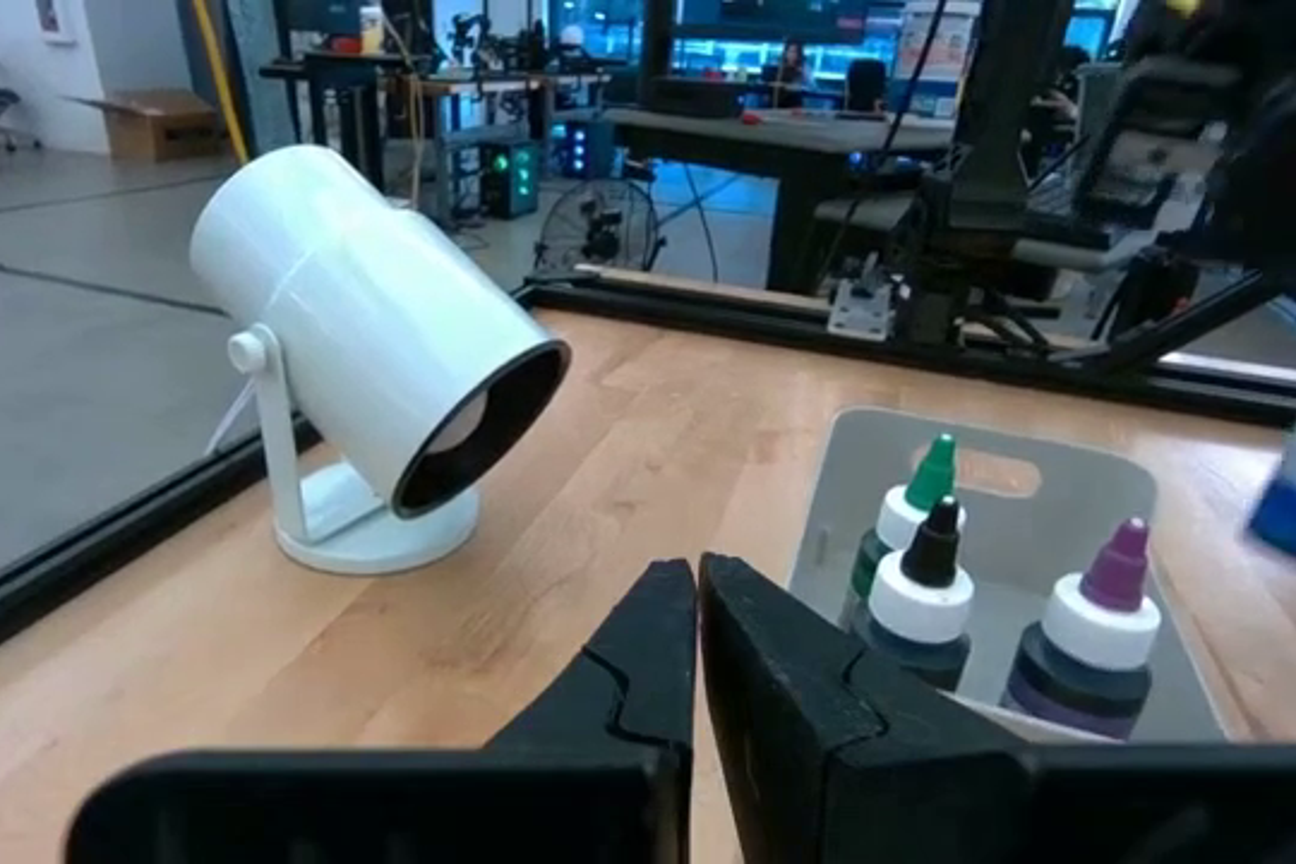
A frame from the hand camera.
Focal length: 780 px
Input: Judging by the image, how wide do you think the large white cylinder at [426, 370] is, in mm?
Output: approximately 96 mm
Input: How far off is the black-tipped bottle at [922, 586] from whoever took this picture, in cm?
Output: approximately 22.9 cm
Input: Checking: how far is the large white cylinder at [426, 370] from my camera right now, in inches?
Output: approximately 12.4 in
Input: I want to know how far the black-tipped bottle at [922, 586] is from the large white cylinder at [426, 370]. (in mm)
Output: approximately 202 mm
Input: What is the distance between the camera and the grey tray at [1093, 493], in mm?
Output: approximately 359 mm
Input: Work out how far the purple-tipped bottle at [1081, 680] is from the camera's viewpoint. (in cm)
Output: approximately 22.1 cm
